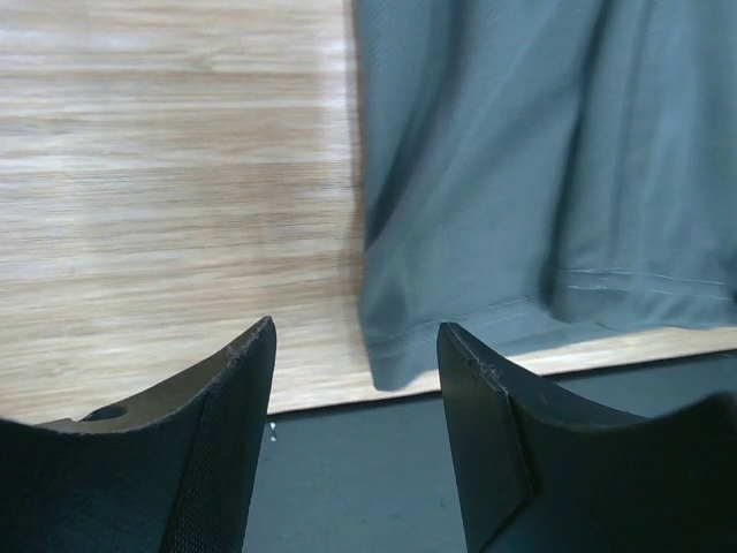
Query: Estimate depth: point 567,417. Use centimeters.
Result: roughly 7.2 cm
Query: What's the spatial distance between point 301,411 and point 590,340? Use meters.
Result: roughly 0.135 m
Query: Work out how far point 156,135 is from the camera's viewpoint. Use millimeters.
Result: roughly 142 mm
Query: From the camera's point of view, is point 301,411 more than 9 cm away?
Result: yes
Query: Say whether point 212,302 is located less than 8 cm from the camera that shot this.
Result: no
